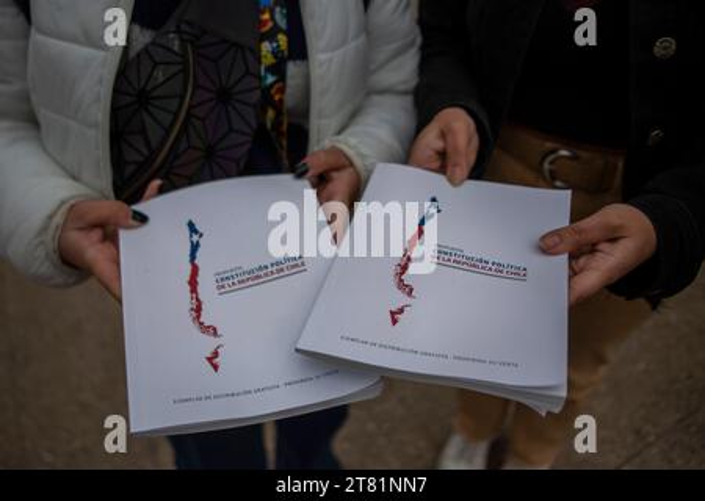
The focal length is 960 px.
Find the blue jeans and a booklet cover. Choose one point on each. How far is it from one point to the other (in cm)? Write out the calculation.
Blue jeans: at (251, 446), depth ≈ 130.2 cm
Booklet cover: at (461, 291), depth ≈ 98.1 cm
Gap across the image ≈ 33.3 cm
Depth gap = 130.2 − 98.1 = 32.1 cm
Straight-line distance = √(gap across the image² + depth gap²) = √(33.3² + 32.1²) = 46.3 cm
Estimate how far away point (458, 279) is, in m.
0.99
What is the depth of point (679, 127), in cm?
105.3
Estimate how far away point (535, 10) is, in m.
1.05
